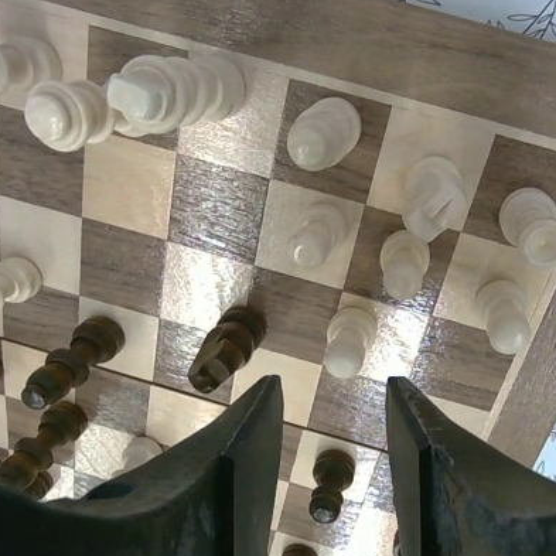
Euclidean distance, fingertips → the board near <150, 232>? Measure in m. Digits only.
0.086

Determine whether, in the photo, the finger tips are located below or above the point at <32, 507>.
above

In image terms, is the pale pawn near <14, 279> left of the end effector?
yes

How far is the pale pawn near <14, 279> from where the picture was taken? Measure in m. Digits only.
0.190

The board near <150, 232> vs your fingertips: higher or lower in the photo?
higher

